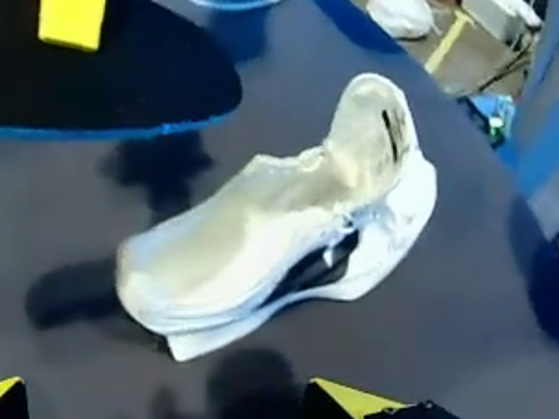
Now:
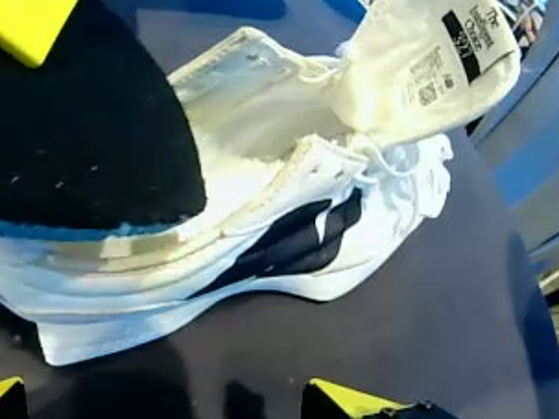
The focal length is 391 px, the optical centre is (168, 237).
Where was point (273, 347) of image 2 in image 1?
[317, 335]
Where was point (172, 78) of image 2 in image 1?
[222, 189]
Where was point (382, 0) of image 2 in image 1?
[342, 109]
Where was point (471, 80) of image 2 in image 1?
[395, 161]
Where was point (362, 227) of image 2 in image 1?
[362, 250]
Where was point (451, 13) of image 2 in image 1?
[384, 111]
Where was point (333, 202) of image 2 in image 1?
[330, 245]
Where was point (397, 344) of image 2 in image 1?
[411, 324]
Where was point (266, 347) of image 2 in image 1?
[312, 335]
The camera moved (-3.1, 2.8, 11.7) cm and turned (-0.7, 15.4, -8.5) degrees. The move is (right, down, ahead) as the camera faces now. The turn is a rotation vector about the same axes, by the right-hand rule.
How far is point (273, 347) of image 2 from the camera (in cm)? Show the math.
In image 1: (317, 335)
Lens distortion: too large to triangulate
Depth ≈ 20.1 cm
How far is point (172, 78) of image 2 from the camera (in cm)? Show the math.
In image 1: (222, 189)
Lens distortion: too large to triangulate
Depth ≈ 14.4 cm
